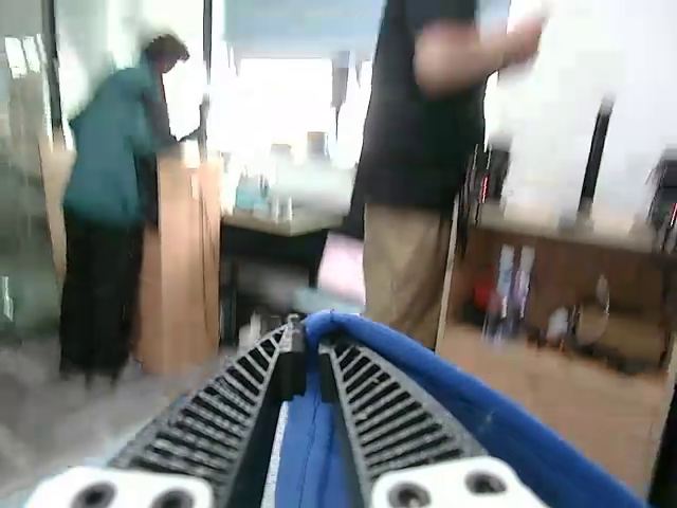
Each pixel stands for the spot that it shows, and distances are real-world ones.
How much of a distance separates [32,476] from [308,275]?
1289mm

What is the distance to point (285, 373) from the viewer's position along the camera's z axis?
11.8cm

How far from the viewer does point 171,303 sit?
6.657 ft

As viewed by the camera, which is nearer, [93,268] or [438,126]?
[438,126]

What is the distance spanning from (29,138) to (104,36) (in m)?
0.596

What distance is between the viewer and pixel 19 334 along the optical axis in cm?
243.1

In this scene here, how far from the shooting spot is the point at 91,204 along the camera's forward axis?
1.812m

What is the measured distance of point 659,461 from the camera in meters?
1.076

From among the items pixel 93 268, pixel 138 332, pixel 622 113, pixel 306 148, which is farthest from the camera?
pixel 306 148

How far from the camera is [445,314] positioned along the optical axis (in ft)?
4.210

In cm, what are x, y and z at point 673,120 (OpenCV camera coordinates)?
(102.5, -38.0, 142.5)

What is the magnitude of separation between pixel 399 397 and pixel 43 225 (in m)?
2.776

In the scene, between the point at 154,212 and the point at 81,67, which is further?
the point at 81,67

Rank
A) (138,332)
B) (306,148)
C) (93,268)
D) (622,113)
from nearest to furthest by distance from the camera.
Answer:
(622,113)
(93,268)
(138,332)
(306,148)

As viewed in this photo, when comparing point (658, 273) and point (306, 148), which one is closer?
point (658, 273)

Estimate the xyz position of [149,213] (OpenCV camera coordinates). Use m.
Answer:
(-0.706, -0.139, 1.910)

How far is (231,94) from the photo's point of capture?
8.118 ft

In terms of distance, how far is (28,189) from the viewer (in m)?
2.365

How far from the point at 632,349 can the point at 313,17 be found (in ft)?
6.150

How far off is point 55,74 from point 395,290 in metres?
1.908

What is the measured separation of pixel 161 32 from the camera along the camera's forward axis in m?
1.897

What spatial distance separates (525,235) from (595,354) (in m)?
0.337

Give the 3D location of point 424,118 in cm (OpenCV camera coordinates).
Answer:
(24.7, -33.3, 123.2)
